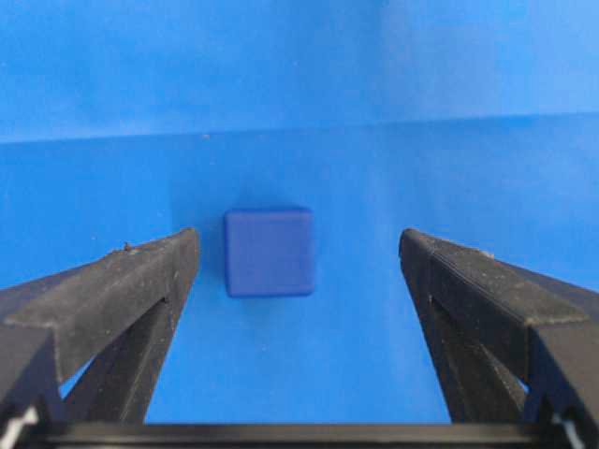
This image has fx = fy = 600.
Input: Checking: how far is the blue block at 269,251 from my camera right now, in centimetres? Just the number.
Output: 26.6
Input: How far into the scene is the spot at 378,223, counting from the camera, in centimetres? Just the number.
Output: 30.7
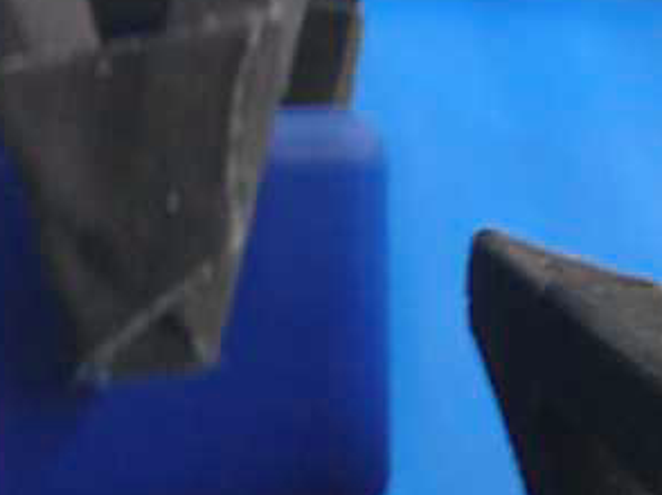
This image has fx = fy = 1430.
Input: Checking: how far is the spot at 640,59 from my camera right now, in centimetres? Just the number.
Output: 63.0
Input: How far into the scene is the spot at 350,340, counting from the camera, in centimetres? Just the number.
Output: 13.3
